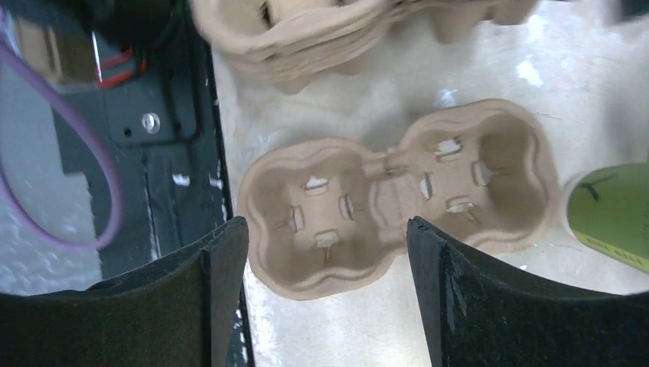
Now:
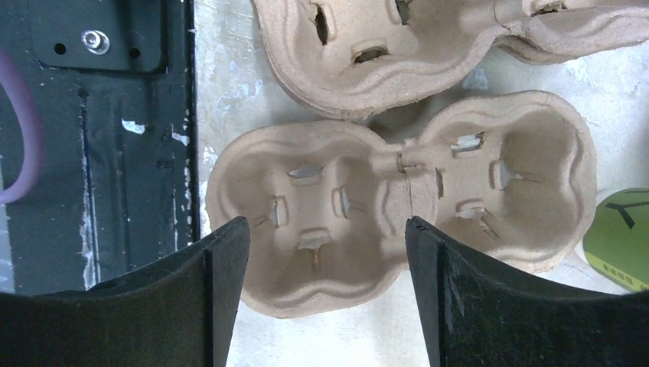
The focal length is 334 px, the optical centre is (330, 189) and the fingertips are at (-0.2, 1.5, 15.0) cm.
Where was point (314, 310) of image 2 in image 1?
[326, 291]
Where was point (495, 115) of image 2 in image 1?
[459, 122]
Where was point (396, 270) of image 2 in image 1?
[391, 254]
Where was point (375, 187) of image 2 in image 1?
[368, 189]
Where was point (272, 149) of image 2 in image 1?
[284, 165]
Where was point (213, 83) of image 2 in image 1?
[235, 138]
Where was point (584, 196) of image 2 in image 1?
[547, 181]
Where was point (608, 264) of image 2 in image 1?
[591, 237]
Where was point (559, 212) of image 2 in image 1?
[531, 198]
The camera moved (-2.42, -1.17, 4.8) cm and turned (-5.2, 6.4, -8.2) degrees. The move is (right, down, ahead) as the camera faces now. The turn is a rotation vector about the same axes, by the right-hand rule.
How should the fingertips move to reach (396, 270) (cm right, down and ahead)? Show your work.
Same point in image 1: (391, 254)
Lens distortion: small
Corrected for the turn = (391, 254) rotated by (5.2, -6.4, 8.2) degrees = (345, 228)
Disparity in x = 345 − 396 = -51 px
Pixels from centre = 345 − 330 = 15 px
Depth = (focal length × move right − pixels from centre × move ahead) / disparity = (334 × (-2.42) − 15 × 4.8) / (-51) = (-808.28 − 72) / (-51) = -880.28 / (-51) = 17.3 cm
Right of the camera = (x − centre x) × depth / focal length = (396 − 330) × 17.3 / 334 = 3.4 cm
Down from the camera = (y − centre y) × depth / focal length = (270 − 189) × 17.3 / 334 = 4.2 cm
From the fingertips = (right, down, depth) − fingertips = (3.4, 4.2, 17.3) − (-0.2, 1.5, 15.0) = (3.6, 2.7, 2.3) cm
Between the fingers? no
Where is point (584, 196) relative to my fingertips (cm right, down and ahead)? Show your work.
Same point in image 1: (547, 181)
Lens distortion: small
Corrected for the turn = (547, 181) rotated by (5.2, -6.4, 8.2) degrees = (499, 179)
Disparity in x = 499 − 584 = -85 px
Pixels from centre = 499 − 330 = 169 px
Depth = (focal length × move right − pixels from centre × move ahead) / disparity = (334 × (-2.42) − 169 × 4.8) / (-85) = (-808.28 − 811.2) / (-85) = -1619.48 / (-85) = 19.1 cm
Right of the camera ≈ 14.7 cm
Down from the camera ≈ 0.4 cm
From the fingertips = (right, down, depth) − fingertips = (14.7, 0.4, 19.1) − (-0.2, 1.5, 15.0) = (14.9, -1.1, 4.1) cm
Between the fingers? no
